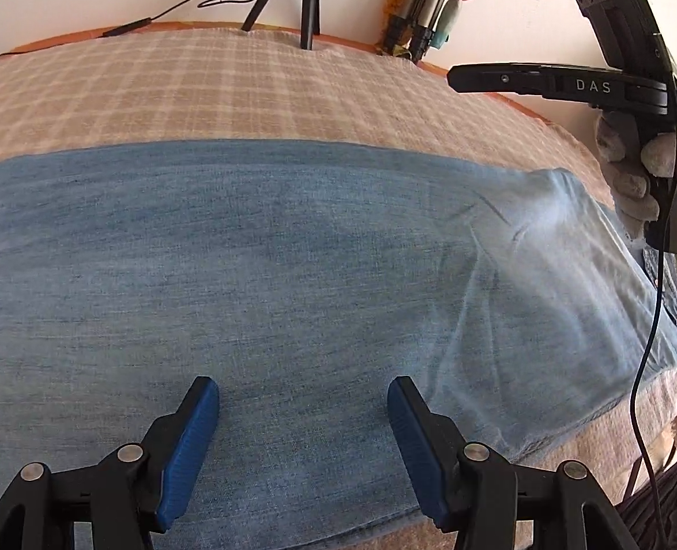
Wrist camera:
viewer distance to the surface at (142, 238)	15.3cm
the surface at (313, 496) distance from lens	10.8cm
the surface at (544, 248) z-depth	24.8cm
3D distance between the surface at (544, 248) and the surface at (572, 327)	7.1cm
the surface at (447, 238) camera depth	21.3cm
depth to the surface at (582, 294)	23.1cm
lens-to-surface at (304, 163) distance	22.1cm
